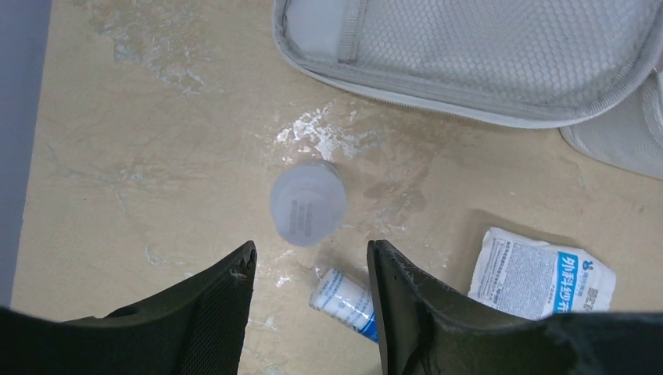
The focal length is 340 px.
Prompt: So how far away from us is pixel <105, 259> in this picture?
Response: Around 27.3 centimetres.

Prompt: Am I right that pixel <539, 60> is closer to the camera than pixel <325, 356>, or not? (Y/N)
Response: Y.

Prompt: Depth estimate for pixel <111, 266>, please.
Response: Around 27.4 centimetres.

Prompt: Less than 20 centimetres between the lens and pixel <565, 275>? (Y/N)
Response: N.

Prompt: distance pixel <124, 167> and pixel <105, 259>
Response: Around 7.9 centimetres.

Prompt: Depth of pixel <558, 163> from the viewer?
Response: Around 25.5 centimetres.

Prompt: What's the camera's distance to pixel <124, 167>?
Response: Around 26.2 centimetres.

